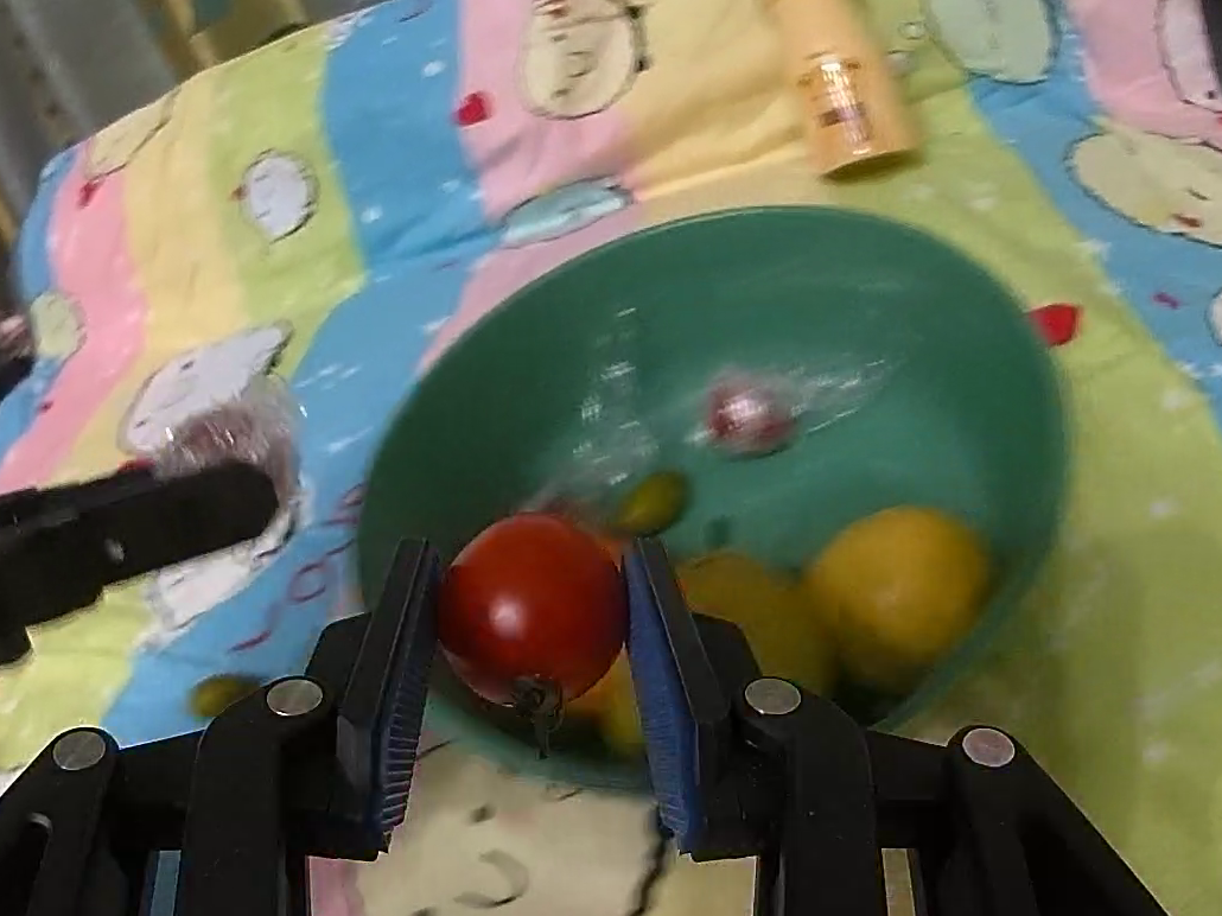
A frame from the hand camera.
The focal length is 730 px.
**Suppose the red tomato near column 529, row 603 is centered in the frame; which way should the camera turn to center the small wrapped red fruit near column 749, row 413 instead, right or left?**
right

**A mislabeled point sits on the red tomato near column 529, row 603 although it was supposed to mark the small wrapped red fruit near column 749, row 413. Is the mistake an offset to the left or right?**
left

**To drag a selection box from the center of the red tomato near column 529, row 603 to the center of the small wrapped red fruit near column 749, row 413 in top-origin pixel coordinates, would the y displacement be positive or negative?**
negative

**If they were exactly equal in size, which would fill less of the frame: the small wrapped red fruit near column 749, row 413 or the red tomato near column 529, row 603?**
the small wrapped red fruit

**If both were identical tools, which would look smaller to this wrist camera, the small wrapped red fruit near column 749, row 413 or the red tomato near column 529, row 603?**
the small wrapped red fruit

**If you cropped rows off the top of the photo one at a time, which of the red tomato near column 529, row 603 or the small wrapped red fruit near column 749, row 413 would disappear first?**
the small wrapped red fruit

